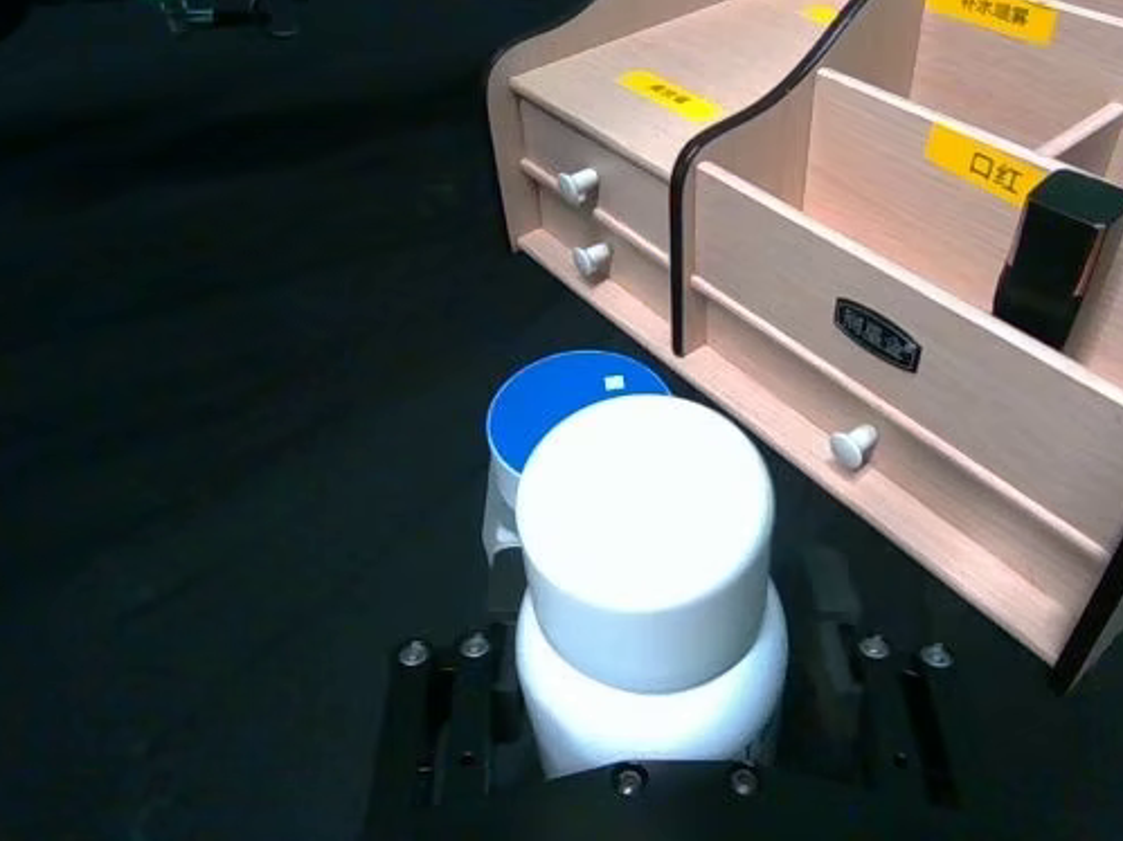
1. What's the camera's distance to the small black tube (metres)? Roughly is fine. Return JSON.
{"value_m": 0.21}
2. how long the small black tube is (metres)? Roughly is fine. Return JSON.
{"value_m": 0.04}
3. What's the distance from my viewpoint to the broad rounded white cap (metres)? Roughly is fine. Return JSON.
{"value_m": 0.11}
